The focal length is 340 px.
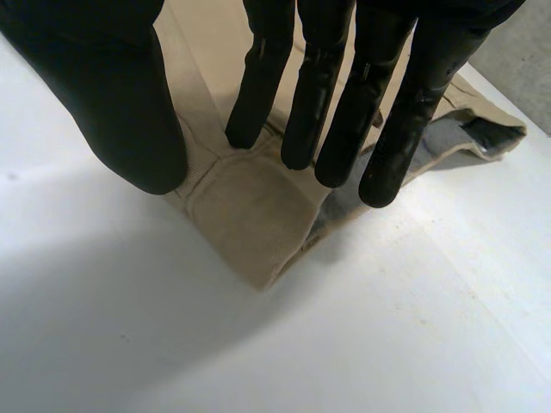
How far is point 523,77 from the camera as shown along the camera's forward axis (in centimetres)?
58.0

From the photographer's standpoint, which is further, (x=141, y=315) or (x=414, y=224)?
(x=414, y=224)

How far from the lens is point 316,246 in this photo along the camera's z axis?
14.9 centimetres

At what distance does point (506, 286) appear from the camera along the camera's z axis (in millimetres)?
203

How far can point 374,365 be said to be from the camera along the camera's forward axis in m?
0.128

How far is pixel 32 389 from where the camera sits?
0.288ft

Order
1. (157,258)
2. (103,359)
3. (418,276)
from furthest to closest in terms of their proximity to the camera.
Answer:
(418,276) → (157,258) → (103,359)

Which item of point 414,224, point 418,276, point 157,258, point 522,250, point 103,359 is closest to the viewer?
point 103,359

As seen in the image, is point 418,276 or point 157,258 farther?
point 418,276

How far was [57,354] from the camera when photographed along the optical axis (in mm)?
93

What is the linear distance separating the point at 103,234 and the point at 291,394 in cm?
8.1

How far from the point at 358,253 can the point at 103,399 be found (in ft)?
0.376

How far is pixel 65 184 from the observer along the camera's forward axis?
0.117 meters

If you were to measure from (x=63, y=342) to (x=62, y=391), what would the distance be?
0.042 ft

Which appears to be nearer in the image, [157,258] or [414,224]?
[157,258]

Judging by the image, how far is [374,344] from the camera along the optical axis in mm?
134

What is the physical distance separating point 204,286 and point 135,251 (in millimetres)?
26

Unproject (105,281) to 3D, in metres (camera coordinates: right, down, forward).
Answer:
(-0.052, 0.025, 0.106)

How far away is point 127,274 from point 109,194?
0.101 feet

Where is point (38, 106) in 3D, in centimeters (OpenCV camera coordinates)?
(-9.1, -3.8, 13.0)

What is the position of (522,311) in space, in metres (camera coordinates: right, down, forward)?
(0.144, 0.063, 0.194)

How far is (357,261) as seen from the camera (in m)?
0.156

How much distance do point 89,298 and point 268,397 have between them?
0.207 feet
